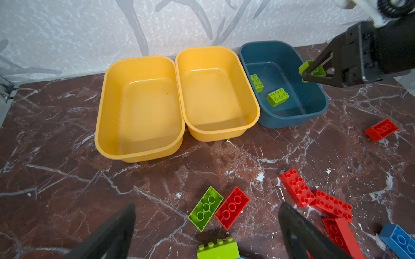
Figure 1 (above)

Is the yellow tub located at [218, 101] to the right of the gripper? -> Yes.
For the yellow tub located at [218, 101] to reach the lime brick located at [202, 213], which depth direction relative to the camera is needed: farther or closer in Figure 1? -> closer
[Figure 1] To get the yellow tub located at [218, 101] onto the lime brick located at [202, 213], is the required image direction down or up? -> down
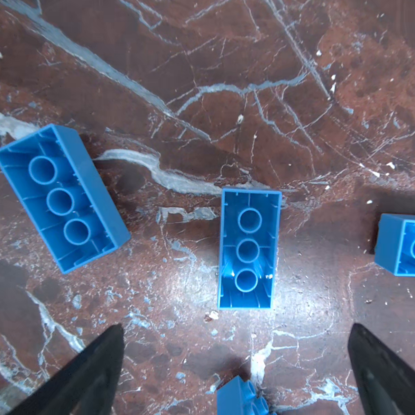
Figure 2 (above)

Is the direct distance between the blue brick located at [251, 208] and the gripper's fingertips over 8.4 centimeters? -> No.
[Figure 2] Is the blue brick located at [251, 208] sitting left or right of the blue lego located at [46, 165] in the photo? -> right
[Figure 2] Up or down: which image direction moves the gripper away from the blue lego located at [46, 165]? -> down
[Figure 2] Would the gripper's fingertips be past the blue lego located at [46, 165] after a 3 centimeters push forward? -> No.
